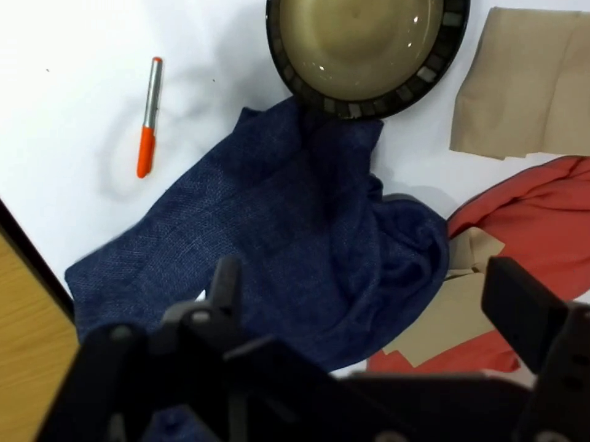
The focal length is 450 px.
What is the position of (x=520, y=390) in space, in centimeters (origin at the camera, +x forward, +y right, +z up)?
(9.3, 4.6, -3.5)

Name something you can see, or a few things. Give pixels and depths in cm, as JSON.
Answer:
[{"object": "white table", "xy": [45, 142], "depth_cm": 49.0}, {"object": "upright bowl", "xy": [359, 53], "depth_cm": 49.8}]

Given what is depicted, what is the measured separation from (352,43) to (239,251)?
0.263 metres

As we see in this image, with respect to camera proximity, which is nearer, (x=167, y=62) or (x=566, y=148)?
(x=167, y=62)

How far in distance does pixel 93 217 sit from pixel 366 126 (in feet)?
1.131

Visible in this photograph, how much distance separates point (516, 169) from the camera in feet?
2.038

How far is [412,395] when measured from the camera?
91mm

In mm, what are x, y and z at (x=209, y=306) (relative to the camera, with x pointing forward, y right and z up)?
(122, -23, -23)

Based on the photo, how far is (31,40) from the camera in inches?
17.39

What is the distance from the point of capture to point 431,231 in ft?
1.877

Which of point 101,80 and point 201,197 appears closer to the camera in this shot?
point 101,80

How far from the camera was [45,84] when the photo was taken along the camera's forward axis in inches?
18.23

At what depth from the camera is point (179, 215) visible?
1.736 feet

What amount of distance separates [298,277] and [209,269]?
0.350ft

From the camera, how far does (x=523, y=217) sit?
0.613 metres

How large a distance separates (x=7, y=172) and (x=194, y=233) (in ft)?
0.722

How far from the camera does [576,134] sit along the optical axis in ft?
1.966

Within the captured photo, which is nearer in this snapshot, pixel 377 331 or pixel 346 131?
pixel 346 131
